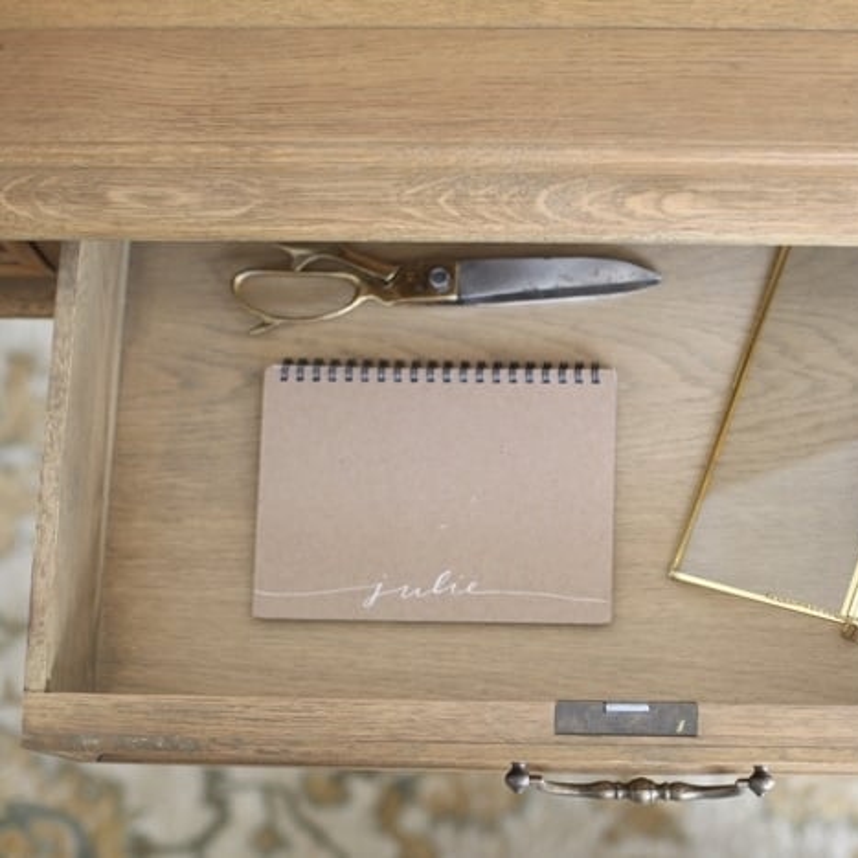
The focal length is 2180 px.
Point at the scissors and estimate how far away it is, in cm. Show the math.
Location: (419, 282)
Edge pixels: (232, 289), (658, 274)
Span in pixels = √((658 - 232)² + (289 - 274)²) = 426 px
Real span ≈ 22.8 cm
Distance = focal length · real span / span in pixels = 2180 · 22.8 / 426 = 116.7 cm
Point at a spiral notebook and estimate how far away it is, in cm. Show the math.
Location: (436, 491)
Edge pixels: (259, 495), (612, 491)
Span in pixels = √((612 - 259)² + (495 - 491)²) = 353 px
Real span ≈ 18.6 cm
Distance = focal length · real span / span in pixels = 2180 · 18.6 / 353 = 114.9 cm
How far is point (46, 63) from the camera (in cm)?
104.7
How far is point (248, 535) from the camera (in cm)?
114.9
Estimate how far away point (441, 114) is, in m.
1.03
